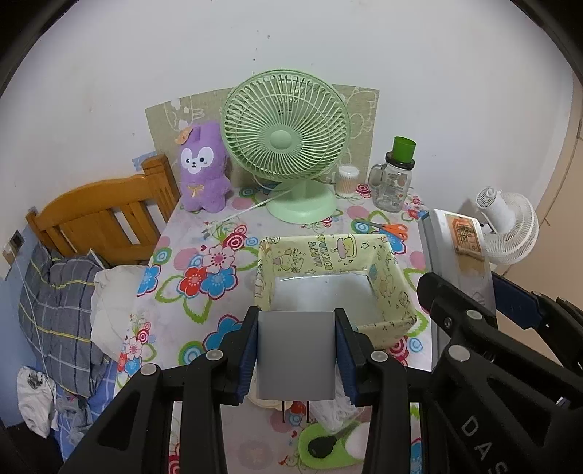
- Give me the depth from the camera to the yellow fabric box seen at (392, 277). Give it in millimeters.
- 295mm
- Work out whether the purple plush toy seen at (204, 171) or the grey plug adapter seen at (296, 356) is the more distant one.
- the purple plush toy
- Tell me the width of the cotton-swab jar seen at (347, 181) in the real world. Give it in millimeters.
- 59mm
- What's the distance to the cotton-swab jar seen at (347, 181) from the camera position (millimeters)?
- 525mm
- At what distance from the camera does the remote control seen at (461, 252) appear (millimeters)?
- 96mm
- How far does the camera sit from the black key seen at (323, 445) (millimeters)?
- 207mm
